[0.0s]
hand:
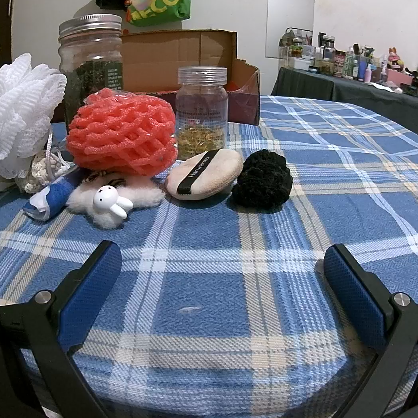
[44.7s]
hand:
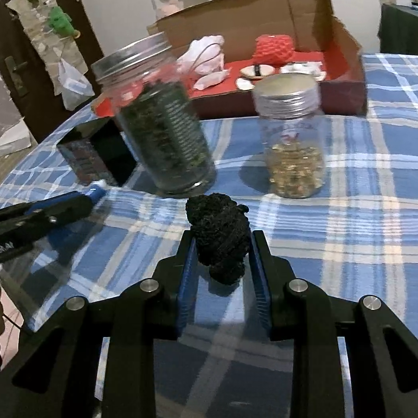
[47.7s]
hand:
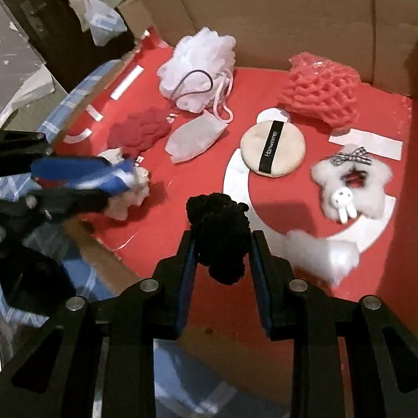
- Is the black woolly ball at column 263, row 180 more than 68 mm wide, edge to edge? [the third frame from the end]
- no
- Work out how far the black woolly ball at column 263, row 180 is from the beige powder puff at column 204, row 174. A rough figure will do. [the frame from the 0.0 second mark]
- They're about 38 mm apart.
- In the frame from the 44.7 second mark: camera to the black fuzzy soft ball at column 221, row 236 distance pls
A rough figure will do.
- I'd say 104 mm.
